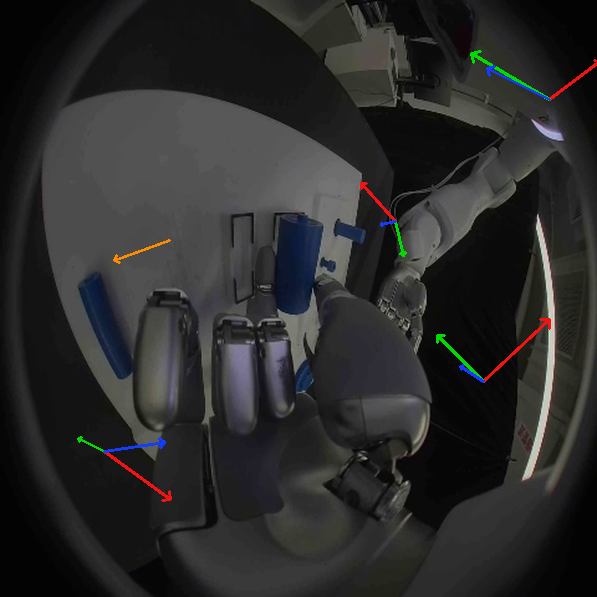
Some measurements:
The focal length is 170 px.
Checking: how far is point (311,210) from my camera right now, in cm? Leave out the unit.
18.9
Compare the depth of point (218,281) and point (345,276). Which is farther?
point (345,276)
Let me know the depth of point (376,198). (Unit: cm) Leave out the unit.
39.6
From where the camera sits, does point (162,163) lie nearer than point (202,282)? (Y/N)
Y.
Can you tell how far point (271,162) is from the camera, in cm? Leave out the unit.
12.7
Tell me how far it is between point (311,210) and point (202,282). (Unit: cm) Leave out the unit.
13.8
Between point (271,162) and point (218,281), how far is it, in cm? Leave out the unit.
9.3
